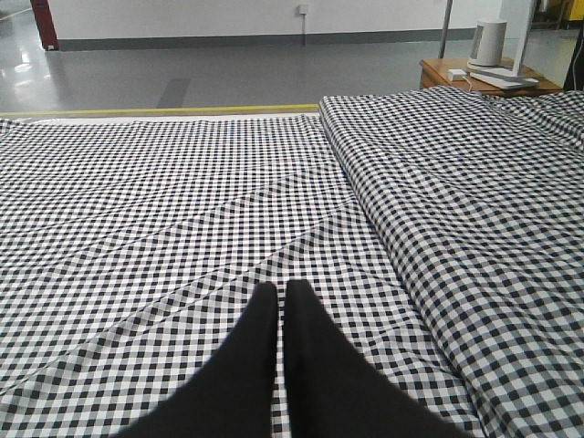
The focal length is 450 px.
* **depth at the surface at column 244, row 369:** 3 inches.
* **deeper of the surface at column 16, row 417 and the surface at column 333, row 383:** The surface at column 16, row 417.
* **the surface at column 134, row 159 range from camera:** 48 inches.
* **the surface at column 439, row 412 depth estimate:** 22 inches.
